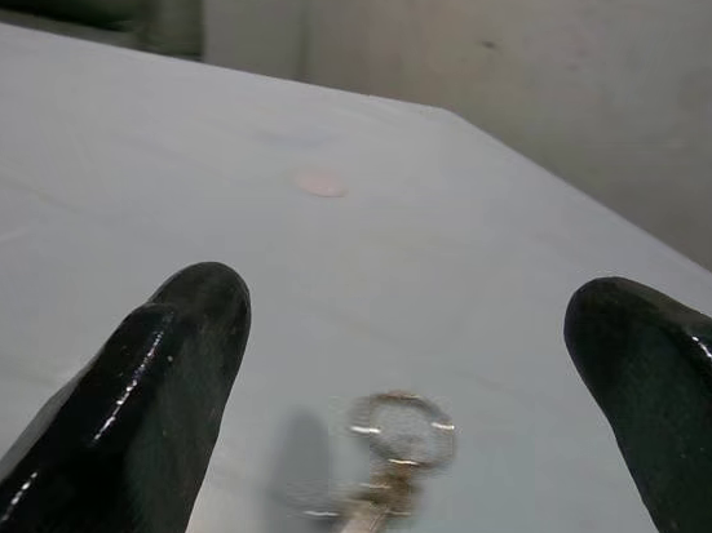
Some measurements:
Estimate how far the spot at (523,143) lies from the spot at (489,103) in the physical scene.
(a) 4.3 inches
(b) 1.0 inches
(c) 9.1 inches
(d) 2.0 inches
(a)
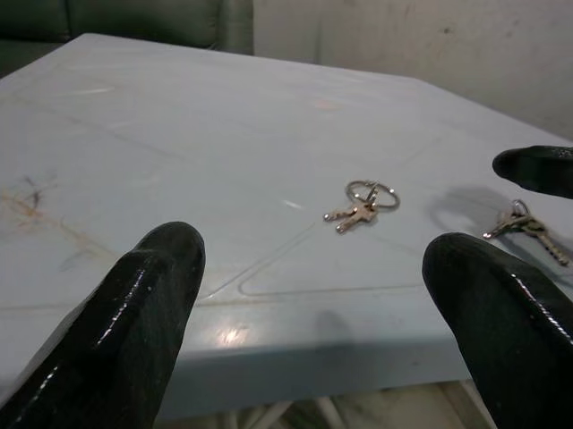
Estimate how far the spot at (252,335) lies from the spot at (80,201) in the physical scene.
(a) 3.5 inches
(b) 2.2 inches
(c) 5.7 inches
(c)
